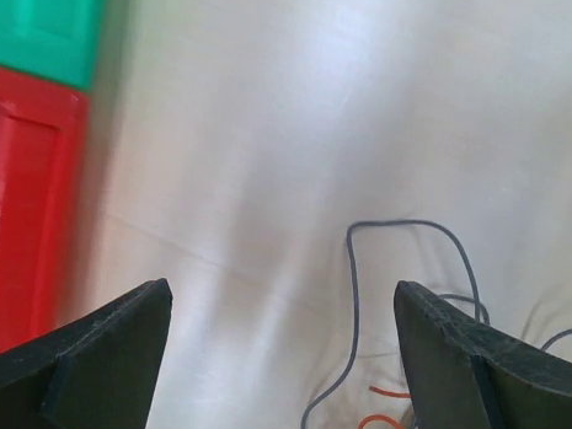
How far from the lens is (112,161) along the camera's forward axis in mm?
213

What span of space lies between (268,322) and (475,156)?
0.113 m

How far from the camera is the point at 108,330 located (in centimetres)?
10.4

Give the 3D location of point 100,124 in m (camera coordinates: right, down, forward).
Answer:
(-0.081, -0.039, 0.213)

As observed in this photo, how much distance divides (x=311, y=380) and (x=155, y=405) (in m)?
0.071

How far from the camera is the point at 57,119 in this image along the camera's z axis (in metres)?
0.178

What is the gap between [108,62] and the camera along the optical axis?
21.3cm

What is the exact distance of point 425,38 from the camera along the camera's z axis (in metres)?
0.202

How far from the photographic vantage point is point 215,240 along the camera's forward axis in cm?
21.0

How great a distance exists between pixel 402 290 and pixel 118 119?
5.64 inches

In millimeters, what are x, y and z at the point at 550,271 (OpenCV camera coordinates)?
(112, 24, 198)

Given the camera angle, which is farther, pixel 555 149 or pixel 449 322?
pixel 555 149

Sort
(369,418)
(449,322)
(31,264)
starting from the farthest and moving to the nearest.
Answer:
(369,418)
(31,264)
(449,322)

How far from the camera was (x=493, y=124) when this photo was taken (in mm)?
200

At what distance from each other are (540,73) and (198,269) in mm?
166

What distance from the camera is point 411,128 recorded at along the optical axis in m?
0.202

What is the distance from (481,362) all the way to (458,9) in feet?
0.548

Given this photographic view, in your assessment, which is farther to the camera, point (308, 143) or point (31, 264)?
point (308, 143)

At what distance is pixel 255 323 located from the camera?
0.208 meters

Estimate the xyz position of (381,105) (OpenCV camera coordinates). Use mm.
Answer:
(40, -46, 203)

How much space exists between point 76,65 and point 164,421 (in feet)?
0.498

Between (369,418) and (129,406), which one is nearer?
(129,406)

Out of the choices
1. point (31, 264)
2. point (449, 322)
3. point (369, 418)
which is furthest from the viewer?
point (369, 418)
